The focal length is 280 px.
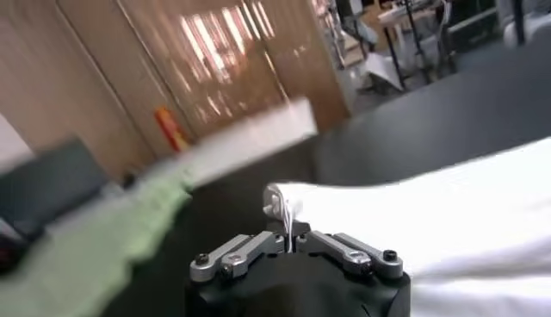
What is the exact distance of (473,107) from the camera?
0.412m

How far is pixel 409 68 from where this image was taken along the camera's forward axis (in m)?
3.221

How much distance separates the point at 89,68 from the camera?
1.402 metres

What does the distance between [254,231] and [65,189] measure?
102.6 centimetres

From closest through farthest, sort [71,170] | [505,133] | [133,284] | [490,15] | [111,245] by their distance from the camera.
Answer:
1. [505,133]
2. [133,284]
3. [111,245]
4. [71,170]
5. [490,15]

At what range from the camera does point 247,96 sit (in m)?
1.351

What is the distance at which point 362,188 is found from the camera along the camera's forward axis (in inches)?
14.47

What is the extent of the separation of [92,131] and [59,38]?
1.519ft

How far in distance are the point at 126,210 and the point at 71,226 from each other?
27.4cm

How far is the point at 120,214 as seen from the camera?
76.2 cm

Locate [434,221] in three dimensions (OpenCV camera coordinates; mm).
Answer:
(148, 58, 262)

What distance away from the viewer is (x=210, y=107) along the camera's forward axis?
1365 mm

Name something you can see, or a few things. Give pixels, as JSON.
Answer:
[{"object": "white fabric", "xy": [284, 206]}]

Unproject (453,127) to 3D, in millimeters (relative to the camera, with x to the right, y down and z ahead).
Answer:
(247, -44, 391)

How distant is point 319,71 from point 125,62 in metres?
0.919

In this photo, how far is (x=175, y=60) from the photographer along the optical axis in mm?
1281

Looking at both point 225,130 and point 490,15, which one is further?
point 490,15

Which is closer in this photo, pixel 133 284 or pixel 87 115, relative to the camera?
pixel 133 284
